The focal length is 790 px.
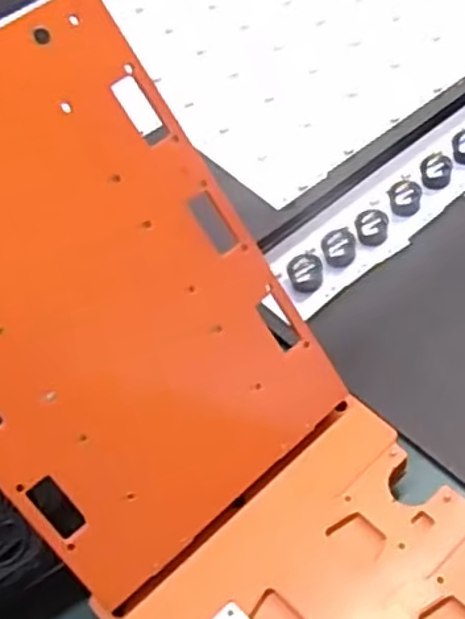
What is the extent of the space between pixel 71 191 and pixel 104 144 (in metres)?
0.026

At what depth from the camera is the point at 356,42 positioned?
0.637 metres

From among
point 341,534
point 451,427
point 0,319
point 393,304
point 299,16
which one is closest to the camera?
point 0,319

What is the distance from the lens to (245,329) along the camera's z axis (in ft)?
1.265

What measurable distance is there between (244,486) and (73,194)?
0.161 metres

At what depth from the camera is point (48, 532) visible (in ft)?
1.151

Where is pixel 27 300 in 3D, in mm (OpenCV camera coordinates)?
(-87, -3, 346)

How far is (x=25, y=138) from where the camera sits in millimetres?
343

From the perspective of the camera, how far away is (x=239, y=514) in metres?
0.393

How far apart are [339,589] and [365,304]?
0.188 m

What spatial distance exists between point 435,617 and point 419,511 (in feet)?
0.168

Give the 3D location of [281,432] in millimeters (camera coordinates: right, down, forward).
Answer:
(25, 62, 395)

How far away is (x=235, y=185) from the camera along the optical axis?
1.849ft

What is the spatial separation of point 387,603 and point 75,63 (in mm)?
280

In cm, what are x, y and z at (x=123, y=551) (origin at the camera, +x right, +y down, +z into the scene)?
(-5.0, 11.1, 36.3)

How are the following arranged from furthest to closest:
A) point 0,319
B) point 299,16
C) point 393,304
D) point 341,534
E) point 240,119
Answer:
point 299,16, point 240,119, point 393,304, point 341,534, point 0,319

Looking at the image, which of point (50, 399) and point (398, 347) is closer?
point (50, 399)

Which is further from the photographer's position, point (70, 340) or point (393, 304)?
point (393, 304)

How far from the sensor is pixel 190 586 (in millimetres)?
377

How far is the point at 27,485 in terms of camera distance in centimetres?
34.7

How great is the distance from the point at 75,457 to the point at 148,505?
0.041 m

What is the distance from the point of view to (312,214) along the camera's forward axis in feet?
1.768

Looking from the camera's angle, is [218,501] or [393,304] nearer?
[218,501]
